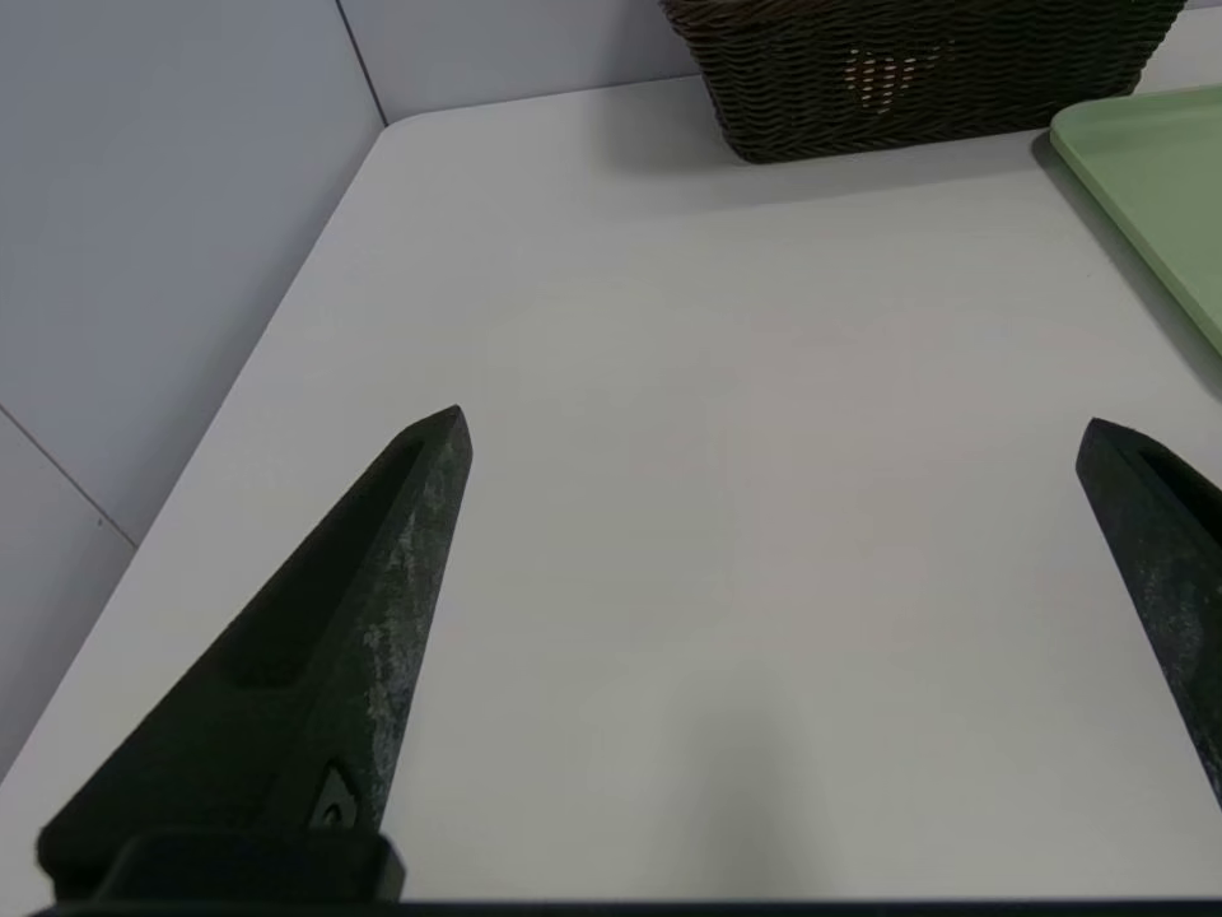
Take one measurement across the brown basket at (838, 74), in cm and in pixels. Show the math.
True size ≈ 24.3 cm
Opposite edges: (705, 80), (1136, 80)
Size in the image = 1136 - 705 = 431 px
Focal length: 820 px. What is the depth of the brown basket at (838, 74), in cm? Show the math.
Depth = focal length * true size / size in the image = 820 * 24.3 / 431 = 46.2 cm
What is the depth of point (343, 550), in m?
0.09
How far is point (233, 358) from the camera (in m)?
0.41
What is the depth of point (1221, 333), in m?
0.30
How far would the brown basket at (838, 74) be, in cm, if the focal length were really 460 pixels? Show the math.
Depth = focal length * true size / size in the image = 460 * 24.3 / 431 = 25.9 cm
